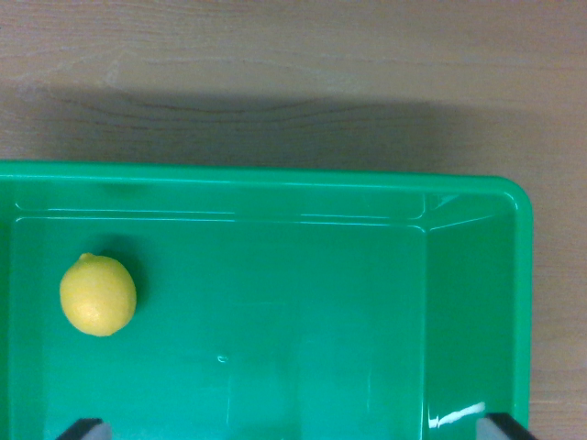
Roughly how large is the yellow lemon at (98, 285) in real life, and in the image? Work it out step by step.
Actual size: about 6.1 cm
Edges: (98, 256), (98, 336)
Size in the image = 336 - 256 = 80 px
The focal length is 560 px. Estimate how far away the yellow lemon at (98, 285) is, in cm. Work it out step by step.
Distance = focal length * actual size / size in the image = 560 * 6.1 / 80 = 42.7 cm
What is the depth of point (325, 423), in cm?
47.3
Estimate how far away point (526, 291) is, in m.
0.354
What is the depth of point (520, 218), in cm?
35.2
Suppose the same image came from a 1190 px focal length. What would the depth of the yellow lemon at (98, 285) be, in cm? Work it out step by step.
Distance = focal length * actual size / size in the image = 1190 * 6.1 / 80 = 90.7 cm
